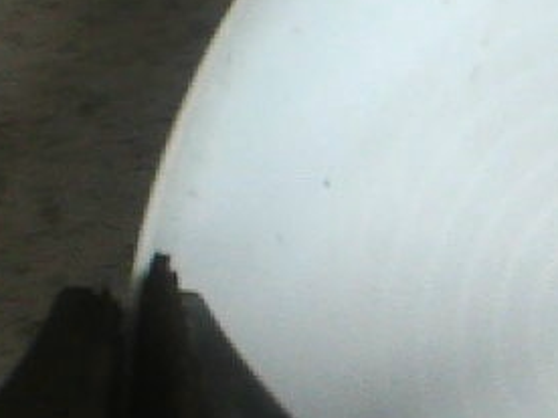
The plate seen at (498, 142) lies at roughly 0.183m from the camera.
In camera coordinates, the spot at pixel (312, 311) has a depth of 0.171m.
The spot at pixel (49, 350) lies at roughly 0.103m from the camera.
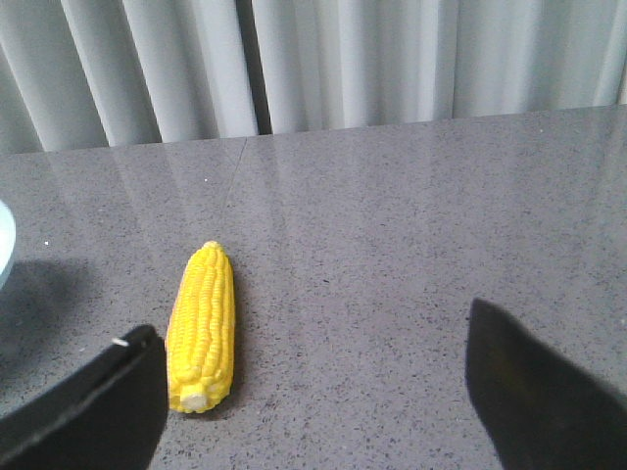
The corn seen at (203, 328) lies at roughly 0.343m from the camera.
In camera coordinates, the spot at pixel (501, 386) has a depth of 0.099m.
The spot at pixel (166, 144) lies at roughly 0.759m from the camera.
